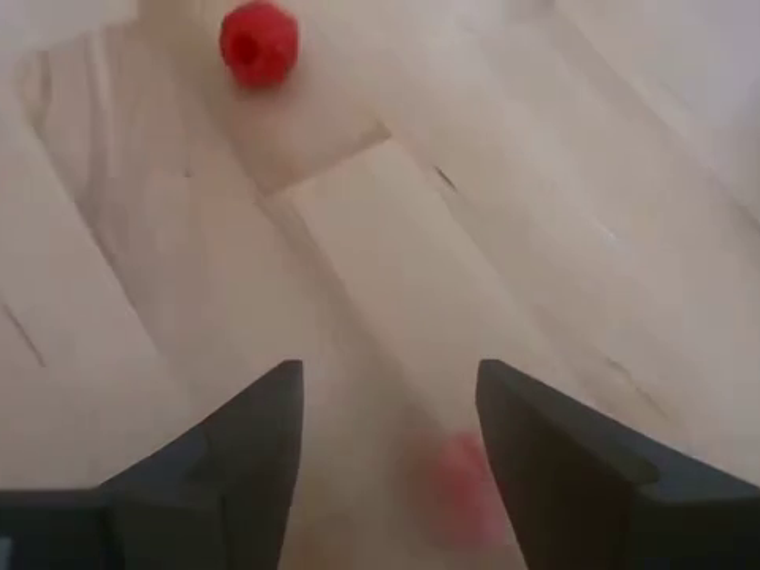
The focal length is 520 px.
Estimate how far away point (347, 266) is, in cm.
14.8
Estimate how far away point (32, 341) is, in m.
0.13
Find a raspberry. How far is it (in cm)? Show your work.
Location: (257, 38)
Edges: (219, 45), (298, 45)
Span in pixels = 298 - 219 = 79 px
Physical span ≈ 2.4 cm
Depth = focal length * physical span / span in pixels = 520 * 2.4 / 79 = 15.8 cm
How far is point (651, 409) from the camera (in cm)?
14.8
